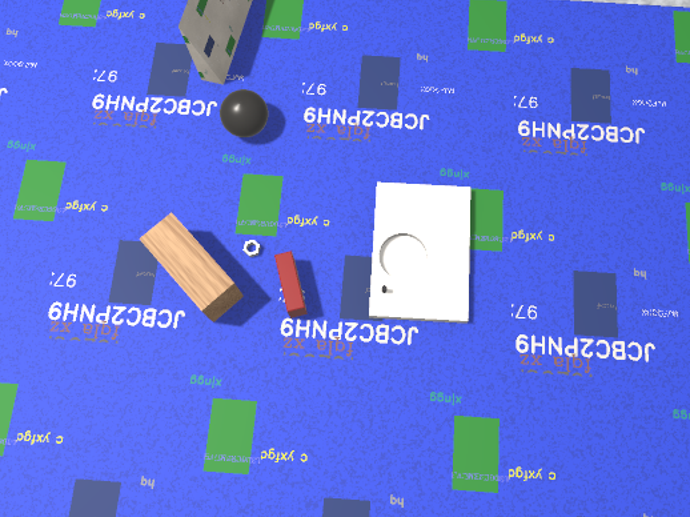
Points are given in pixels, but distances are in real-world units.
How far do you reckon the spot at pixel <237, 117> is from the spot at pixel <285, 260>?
13.5 centimetres
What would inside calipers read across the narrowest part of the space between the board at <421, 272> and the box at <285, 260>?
5.3 centimetres
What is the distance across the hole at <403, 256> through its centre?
4.2 centimetres
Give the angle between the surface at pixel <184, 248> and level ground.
0°
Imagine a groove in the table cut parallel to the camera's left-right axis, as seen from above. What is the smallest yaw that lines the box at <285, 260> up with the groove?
76°
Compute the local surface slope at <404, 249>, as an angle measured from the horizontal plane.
0°
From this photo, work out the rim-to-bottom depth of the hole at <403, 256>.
0.8 centimetres
